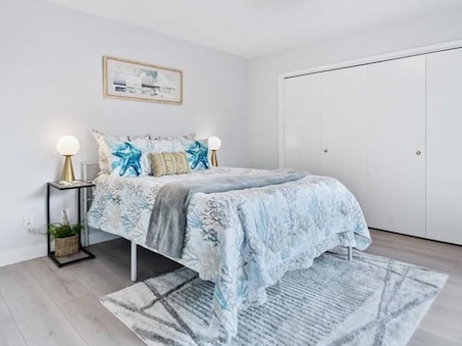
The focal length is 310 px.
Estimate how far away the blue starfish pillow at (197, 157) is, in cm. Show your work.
Endpoints: (197, 140), (197, 170)
Actual size ≈ 34.9 cm
Size in pixels = 170 − 140 = 30 px
Distance = focal length × actual size / size in pixels = 310 × 34.9 / 30 = 360.6 cm
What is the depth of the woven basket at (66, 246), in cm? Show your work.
Endpoints: (54, 246), (79, 246)
Actual size ≈ 22.5 cm
Size in pixels = 79 − 54 = 25 px
Distance = focal length × actual size / size in pixels = 310 × 22.5 / 25 = 279.0 cm
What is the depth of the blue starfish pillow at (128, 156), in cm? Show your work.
Endpoints: (126, 141), (126, 176)
Actual size ≈ 33.5 cm
Size in pixels = 176 − 141 = 35 px
Distance = focal length × actual size / size in pixels = 310 × 33.5 / 35 = 296.7 cm
